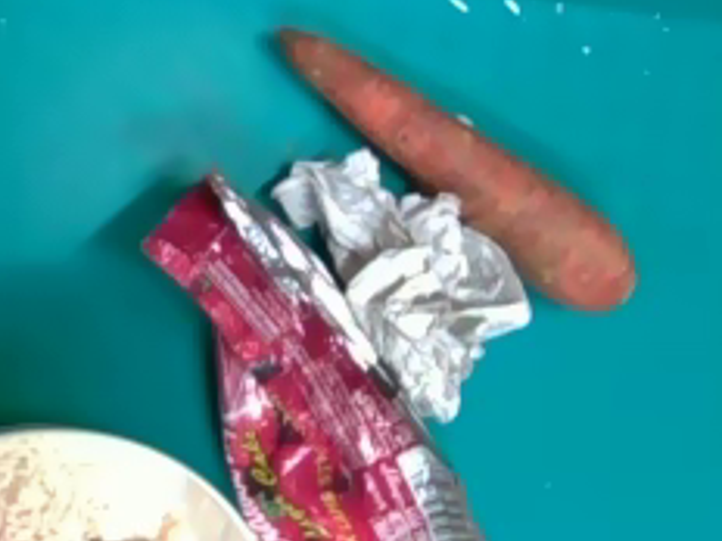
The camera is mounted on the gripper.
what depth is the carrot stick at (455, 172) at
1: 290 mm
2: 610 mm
1
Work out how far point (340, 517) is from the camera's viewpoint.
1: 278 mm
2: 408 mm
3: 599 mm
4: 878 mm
1
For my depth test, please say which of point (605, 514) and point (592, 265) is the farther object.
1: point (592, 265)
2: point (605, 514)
2
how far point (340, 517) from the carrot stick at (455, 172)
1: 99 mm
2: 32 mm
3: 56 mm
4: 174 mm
1
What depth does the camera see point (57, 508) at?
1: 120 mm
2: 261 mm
2
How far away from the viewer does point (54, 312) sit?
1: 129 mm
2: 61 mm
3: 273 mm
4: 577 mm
3
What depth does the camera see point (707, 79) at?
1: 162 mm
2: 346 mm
2
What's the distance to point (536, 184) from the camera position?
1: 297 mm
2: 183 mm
1
